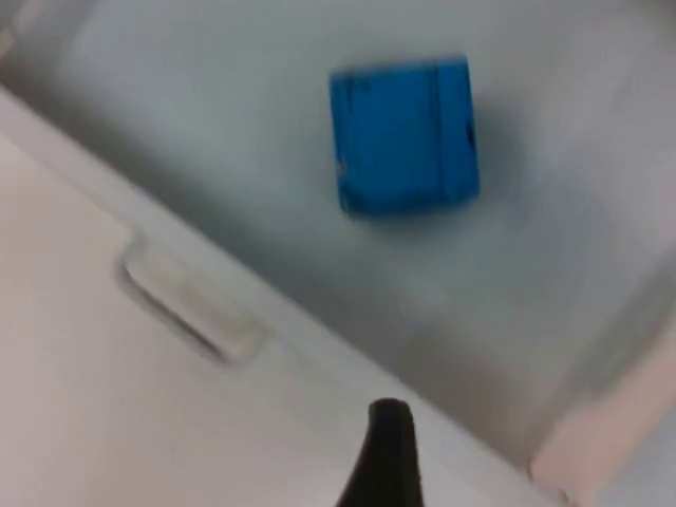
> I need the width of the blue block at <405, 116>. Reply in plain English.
Maybe 0.049 metres.
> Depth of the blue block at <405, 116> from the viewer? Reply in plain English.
0.228 metres from the camera.
